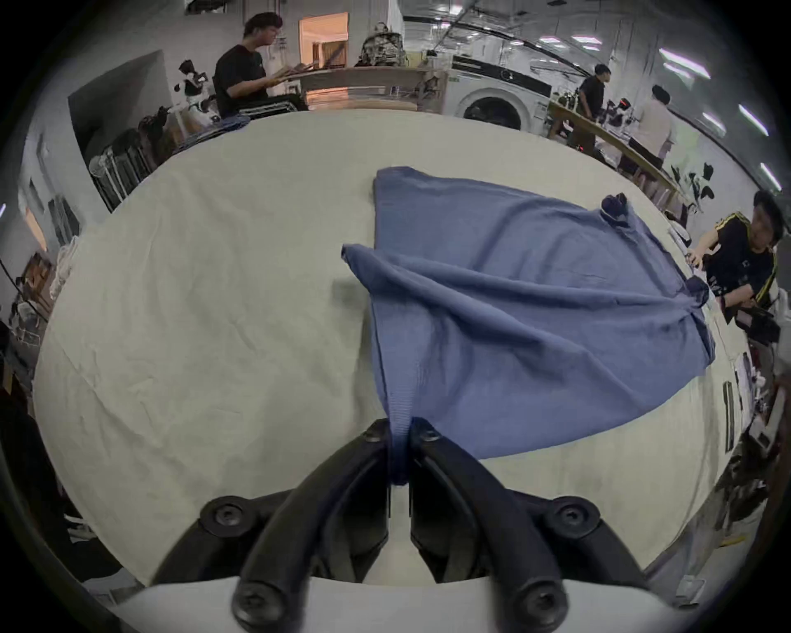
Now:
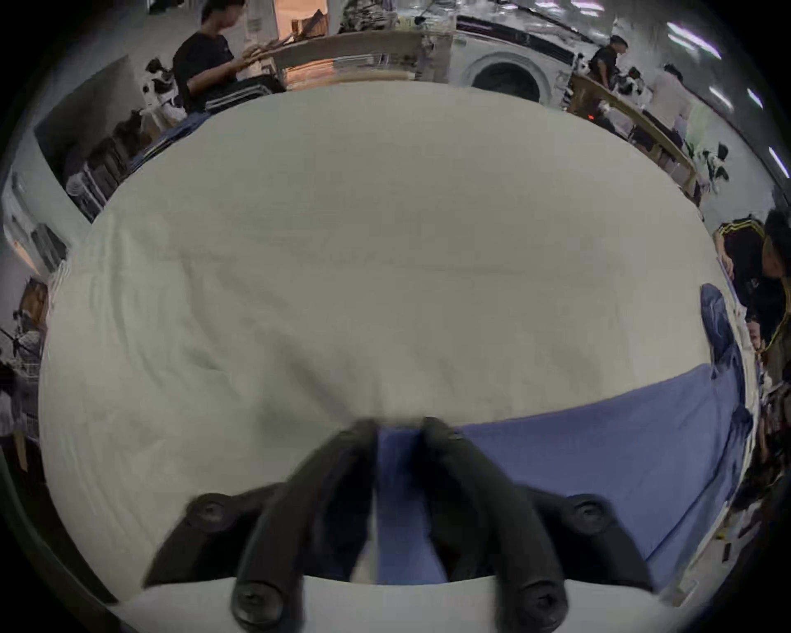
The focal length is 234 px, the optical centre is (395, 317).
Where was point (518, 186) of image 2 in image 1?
[459, 162]
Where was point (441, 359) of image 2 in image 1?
[402, 204]
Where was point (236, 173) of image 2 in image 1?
[296, 149]
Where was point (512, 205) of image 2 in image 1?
[451, 167]
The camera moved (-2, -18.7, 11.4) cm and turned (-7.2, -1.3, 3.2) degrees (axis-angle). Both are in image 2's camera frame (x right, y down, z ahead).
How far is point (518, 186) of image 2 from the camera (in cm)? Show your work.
Match in image 1: (459, 162)
Lens distortion: too large to triangulate
Depth: about 18.7 cm
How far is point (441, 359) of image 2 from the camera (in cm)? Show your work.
Match in image 1: (402, 204)
Lens distortion: too large to triangulate
Depth: about 12.2 cm
